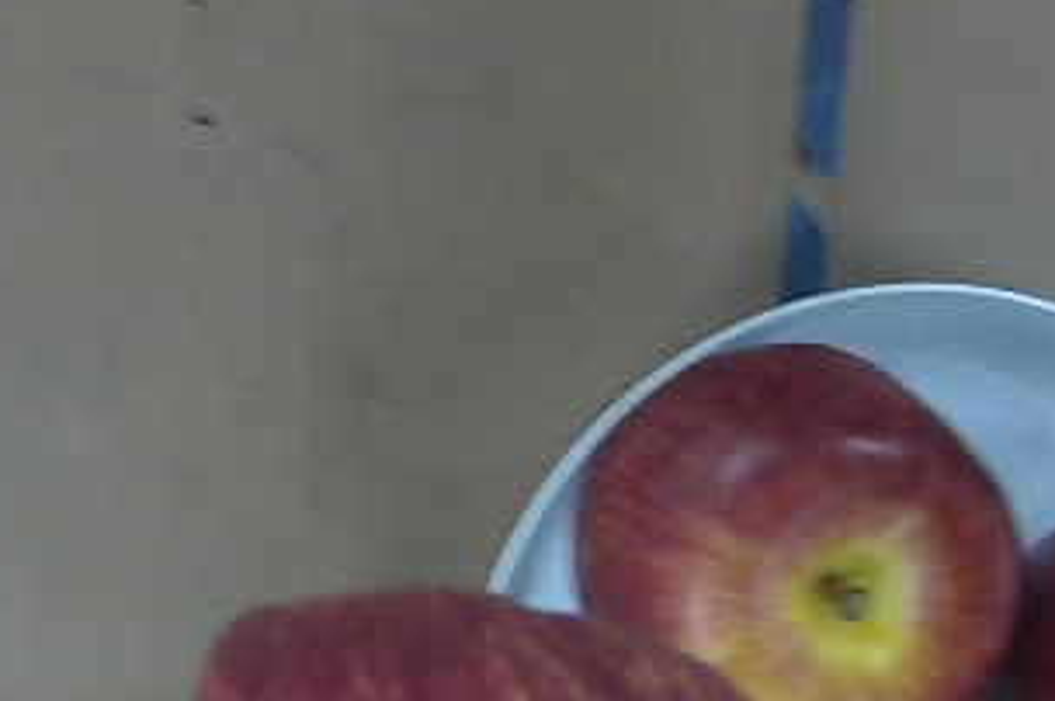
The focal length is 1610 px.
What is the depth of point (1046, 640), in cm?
29.3
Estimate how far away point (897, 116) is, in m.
0.332
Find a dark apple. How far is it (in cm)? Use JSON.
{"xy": [789, 518], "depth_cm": 26.1}
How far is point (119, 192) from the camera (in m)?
0.320
